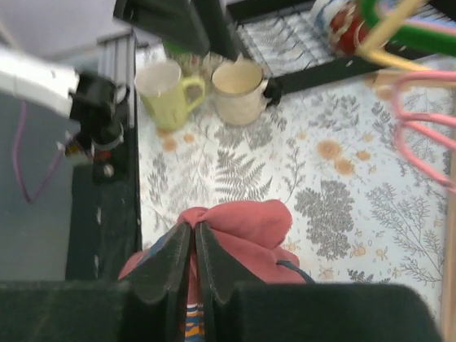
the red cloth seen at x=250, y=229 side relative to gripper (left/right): right
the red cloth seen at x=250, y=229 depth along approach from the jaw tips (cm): 0.8
